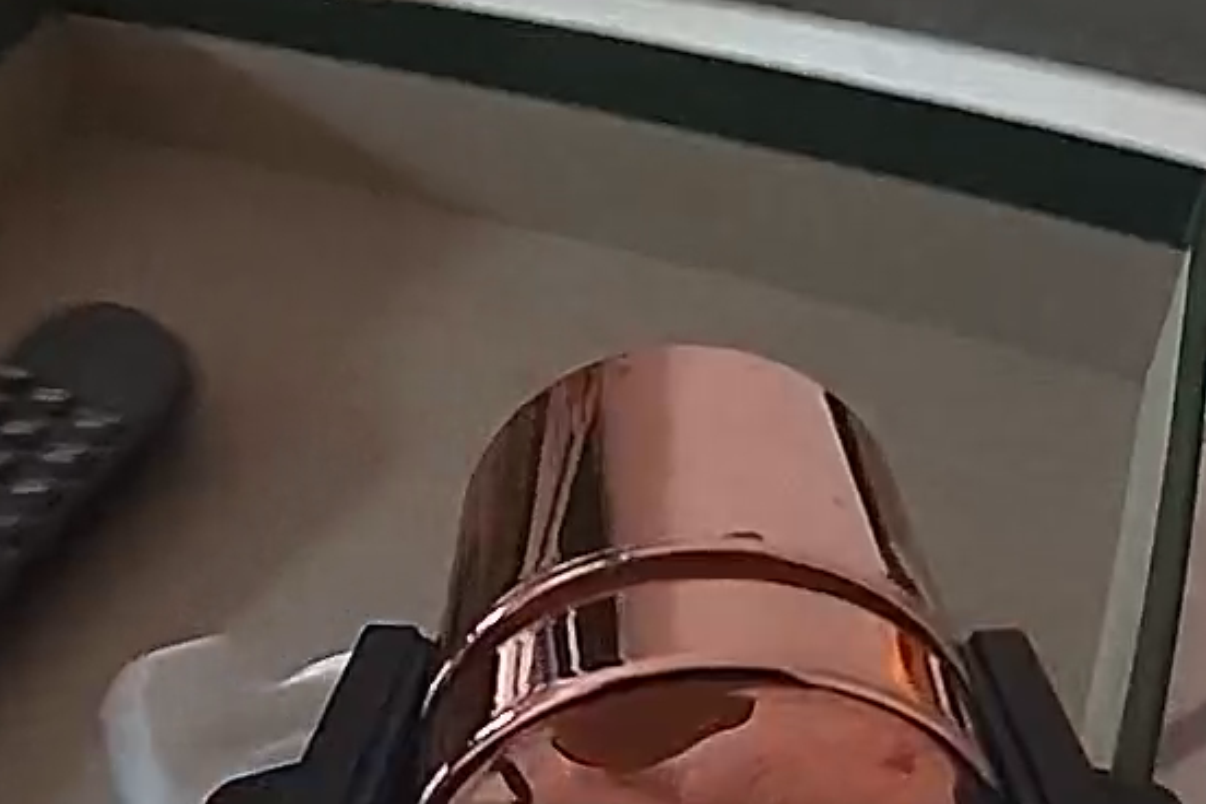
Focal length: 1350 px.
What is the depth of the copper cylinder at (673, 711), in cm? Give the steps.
True size: about 3.9 cm
Endpoints: (431, 711), (968, 711)
Size in the image = 968 - 431 = 537 px
Depth = focal length * true size / size in the image = 1350 * 3.9 / 537 = 9.8 cm
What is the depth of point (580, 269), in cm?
29.3
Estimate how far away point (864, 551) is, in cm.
10.2
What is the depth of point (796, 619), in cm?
9.2
